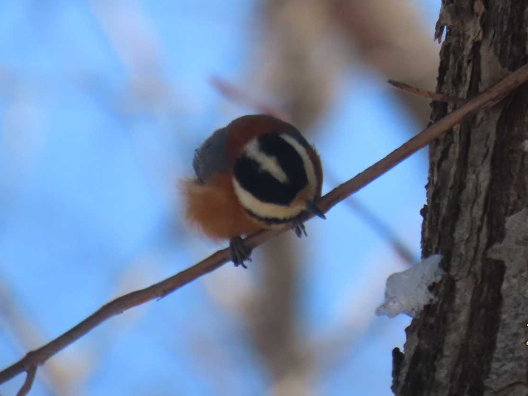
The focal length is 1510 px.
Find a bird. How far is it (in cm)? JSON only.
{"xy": [252, 182], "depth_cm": 79.6}
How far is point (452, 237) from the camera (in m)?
0.571
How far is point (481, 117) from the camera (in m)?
0.572
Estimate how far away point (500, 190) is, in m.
0.561
